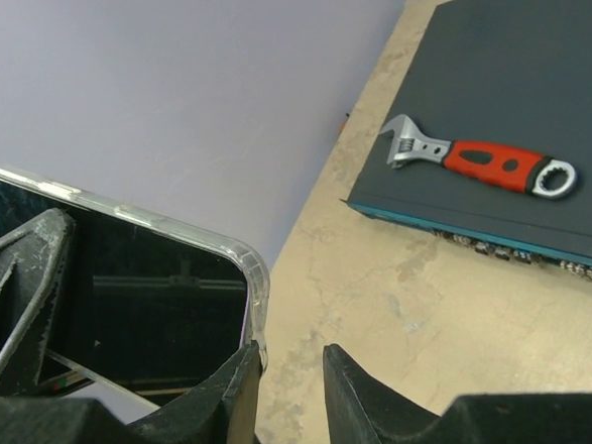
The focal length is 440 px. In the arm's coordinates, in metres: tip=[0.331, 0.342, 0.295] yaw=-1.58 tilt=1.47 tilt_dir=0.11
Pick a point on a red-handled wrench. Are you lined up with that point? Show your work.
Red-handled wrench: at (515, 169)
Where the gripper would land, going straight down: (291, 325)
Gap right in the picture ≈ 0.018 m
Gap up in the picture ≈ 0.202 m
Picture right, in the arm's axes = (cos(yaw), sin(yaw)) = (cos(-1.58), sin(-1.58)) = (-0.009, -1.000)
Picture up, in the arm's axes = (-sin(yaw), cos(yaw)) = (1.000, -0.009)
Move = gap right × picture right + gap up × picture up = 0.018 × (-0.009, -1.000) + 0.202 × (1.000, -0.009) = (0.202, -0.020) m
New position = tip + move = (0.331, 0.342) + (0.202, -0.020) = (0.533, 0.322) m
Distance to move = √(0.202² + (-0.020)²) = 0.203 m
Lined up (within 0.02 m)? 0.203 ≥ 0.02, so no
